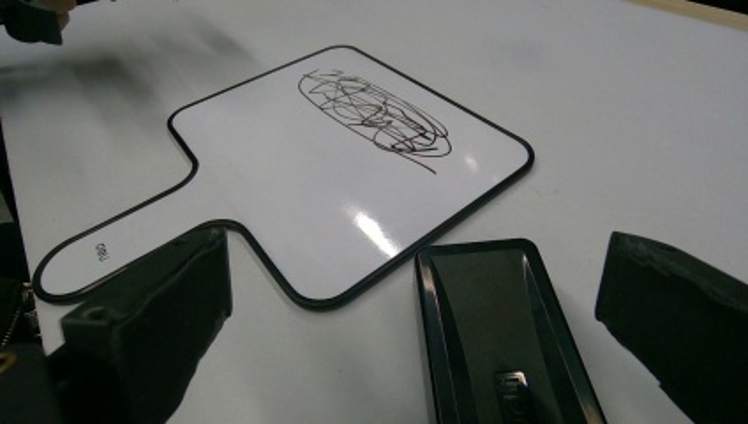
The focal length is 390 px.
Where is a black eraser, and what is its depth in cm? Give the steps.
Pixel: (494, 325)
Edges: (427, 347), (569, 327)
Span in pixels = √((569 − 427)² + (347 − 327)²) = 143 px
Actual span ≈ 4.9 cm
Distance = focal length × actual span / span in pixels = 390 × 4.9 / 143 = 13.4 cm
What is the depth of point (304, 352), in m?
0.158
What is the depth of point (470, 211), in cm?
19.9
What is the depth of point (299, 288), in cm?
17.5
